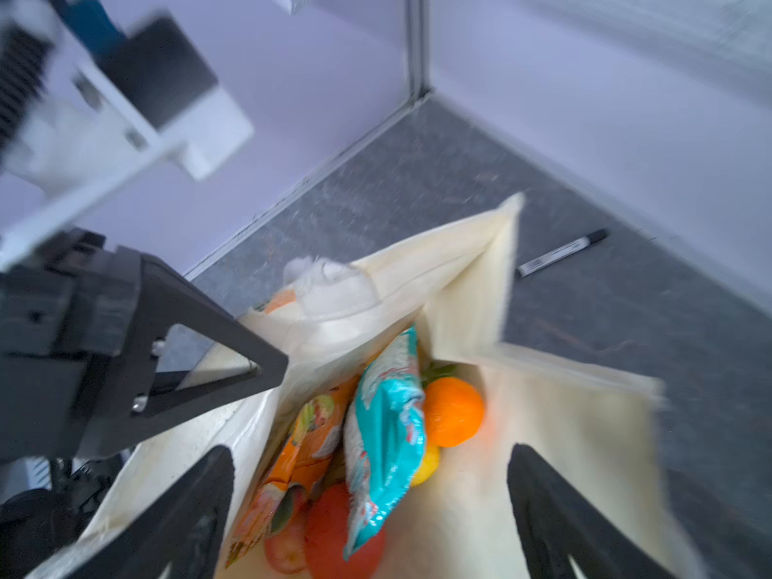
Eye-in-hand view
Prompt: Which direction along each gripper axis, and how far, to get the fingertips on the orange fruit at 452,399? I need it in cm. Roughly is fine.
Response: Right 8 cm, down 14 cm and forward 16 cm.

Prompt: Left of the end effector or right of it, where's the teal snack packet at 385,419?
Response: Right.

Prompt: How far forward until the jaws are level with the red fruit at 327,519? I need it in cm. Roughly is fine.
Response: 10 cm.

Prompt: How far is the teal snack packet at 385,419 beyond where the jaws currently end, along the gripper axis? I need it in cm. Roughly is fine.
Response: 12 cm.

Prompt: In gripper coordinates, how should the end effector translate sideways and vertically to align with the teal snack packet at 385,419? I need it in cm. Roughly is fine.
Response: Right 2 cm and down 12 cm.

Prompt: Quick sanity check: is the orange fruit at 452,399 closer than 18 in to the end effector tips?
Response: Yes.

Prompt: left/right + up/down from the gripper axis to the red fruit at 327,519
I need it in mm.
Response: Left 34 mm and down 215 mm.

